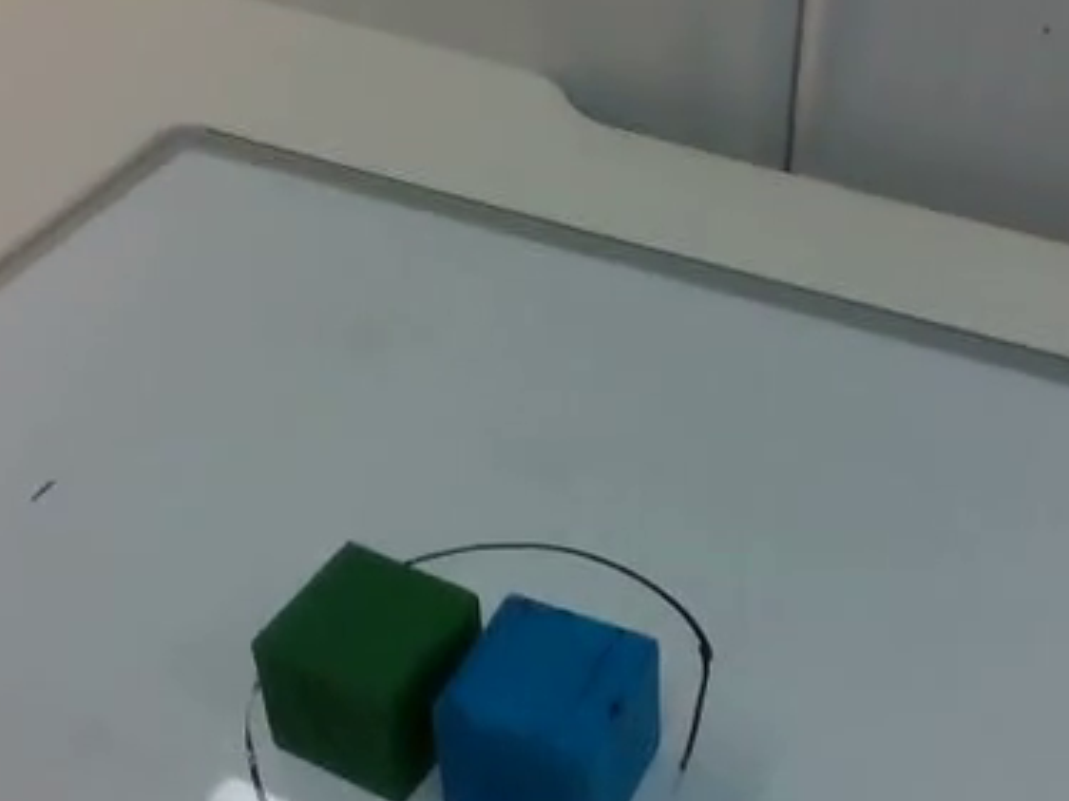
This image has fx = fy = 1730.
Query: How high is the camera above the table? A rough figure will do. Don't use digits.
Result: Four hundred fifteen millimetres
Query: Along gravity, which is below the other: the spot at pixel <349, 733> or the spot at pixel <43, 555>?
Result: The spot at pixel <43, 555>
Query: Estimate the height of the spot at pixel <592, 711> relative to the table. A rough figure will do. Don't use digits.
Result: Fifty-seven millimetres
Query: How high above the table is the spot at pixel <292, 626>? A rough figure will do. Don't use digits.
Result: Fifty-five millimetres
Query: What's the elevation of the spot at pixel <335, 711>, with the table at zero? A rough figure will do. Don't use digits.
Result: Forty-two millimetres
